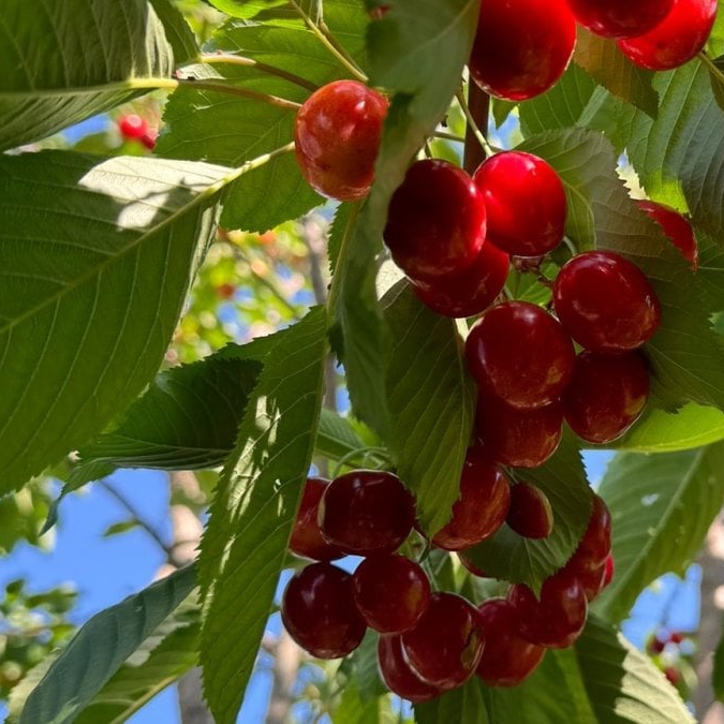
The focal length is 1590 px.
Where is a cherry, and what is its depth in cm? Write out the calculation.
Location: (436, 222)
Edges: (429, 281), (441, 160)
Size in pixels = sqrt((441 - 429)^2 + (281 - 160)^2) = 122 px
Physical size: about 2.3 cm
Distance = focal length * physical size / size in pixels = 1590 * 2.3 / 122 = 30.0 cm
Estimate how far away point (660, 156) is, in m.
0.380
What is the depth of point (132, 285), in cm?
34.4
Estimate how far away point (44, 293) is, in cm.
33.1
